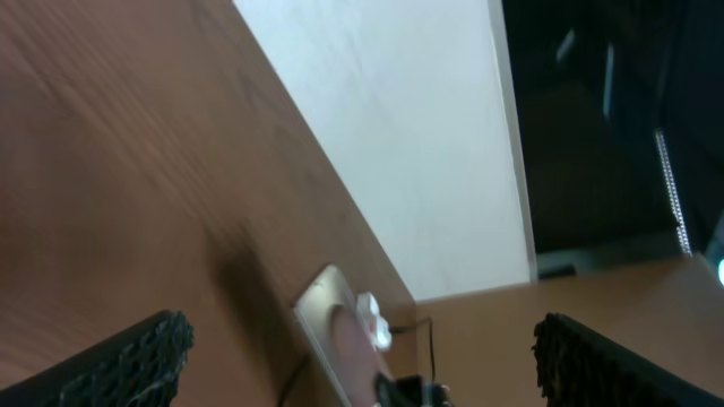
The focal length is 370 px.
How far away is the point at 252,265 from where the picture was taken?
0.454 m

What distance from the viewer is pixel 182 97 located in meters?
0.400

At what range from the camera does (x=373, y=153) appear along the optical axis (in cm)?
75.4

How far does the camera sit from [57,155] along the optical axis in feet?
0.879

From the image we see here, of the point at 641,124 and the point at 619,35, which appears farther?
the point at 641,124

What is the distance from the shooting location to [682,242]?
1.006 metres

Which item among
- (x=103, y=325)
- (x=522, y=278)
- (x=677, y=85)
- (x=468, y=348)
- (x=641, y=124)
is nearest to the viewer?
(x=103, y=325)

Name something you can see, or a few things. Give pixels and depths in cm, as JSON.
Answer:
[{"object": "white wall", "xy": [386, 136], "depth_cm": 72.1}]

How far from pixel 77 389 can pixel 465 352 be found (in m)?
1.063

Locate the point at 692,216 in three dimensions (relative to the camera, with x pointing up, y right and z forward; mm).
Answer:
(-35, 903, 1002)

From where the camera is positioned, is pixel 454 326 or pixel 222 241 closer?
pixel 222 241

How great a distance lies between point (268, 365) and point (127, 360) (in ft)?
1.341

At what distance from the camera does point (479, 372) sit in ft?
3.128

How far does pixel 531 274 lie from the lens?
1.062 metres

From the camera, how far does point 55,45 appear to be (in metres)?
0.283

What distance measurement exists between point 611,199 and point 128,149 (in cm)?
107.2

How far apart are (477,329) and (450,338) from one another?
81 mm

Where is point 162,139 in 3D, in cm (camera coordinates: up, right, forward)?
(6.4, -20.1, 36.2)
